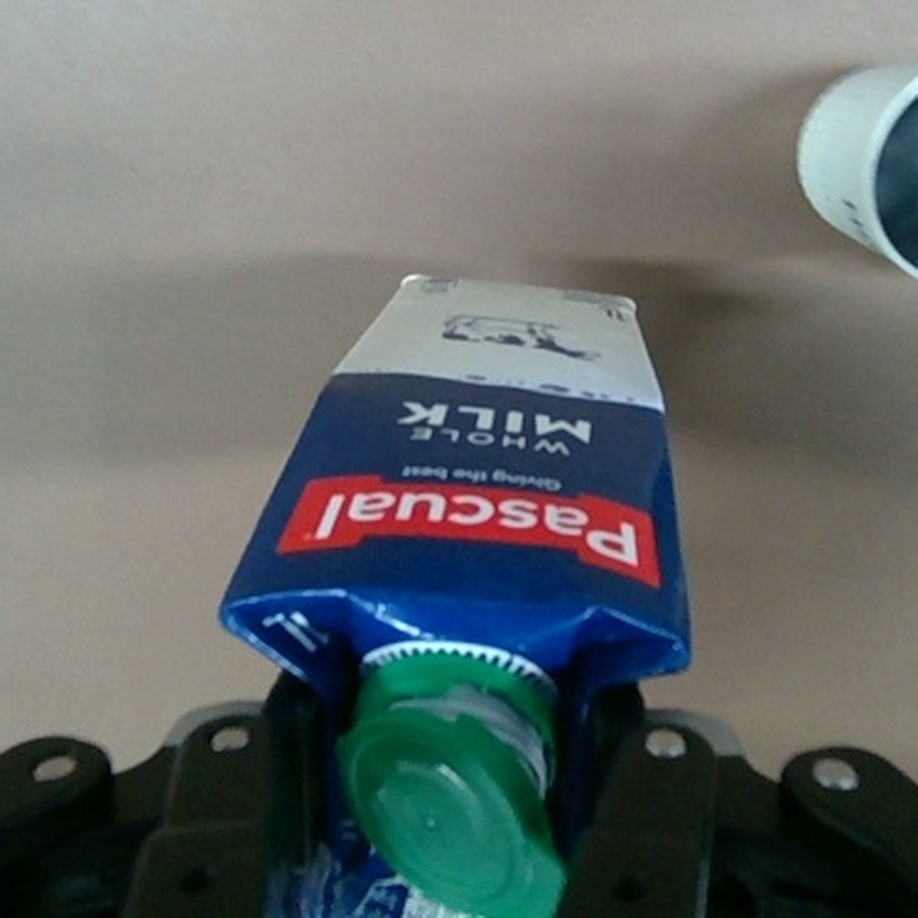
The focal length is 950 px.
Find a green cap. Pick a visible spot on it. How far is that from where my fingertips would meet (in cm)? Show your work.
Where the fingertips would meet: pixel (465, 699), depth: about 16.4 cm
Green cap: pixel (450, 798), depth: about 11.8 cm
Ahead = object depth - fingertip depth = 11.8 - 16.4 = -4.6 cm
Right of the fingertips: about 0.1 cm
Down from the fingertips: about -0.5 cm
Total distance = sqrt(ahead^2 + right^2 + down^2) = sqrt((-4.6)^2 + 0.1^2 + (-0.5)^2) = 4.6 cm
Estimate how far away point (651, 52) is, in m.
0.407
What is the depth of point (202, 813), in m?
0.097
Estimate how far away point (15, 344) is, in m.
0.443
